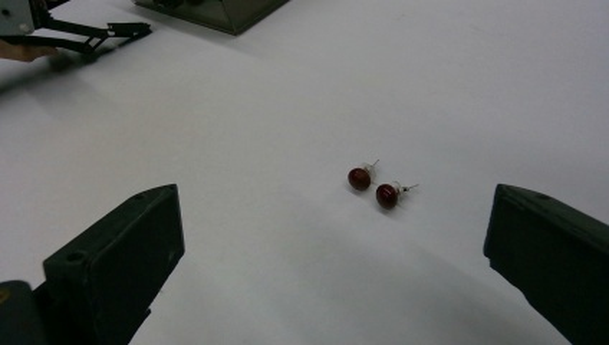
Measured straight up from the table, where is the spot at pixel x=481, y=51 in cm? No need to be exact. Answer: Its height is 0 centimetres.
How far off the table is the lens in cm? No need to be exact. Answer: The camera is at 13 centimetres.
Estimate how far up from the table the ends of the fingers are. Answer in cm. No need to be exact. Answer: The drop is 4 centimetres.
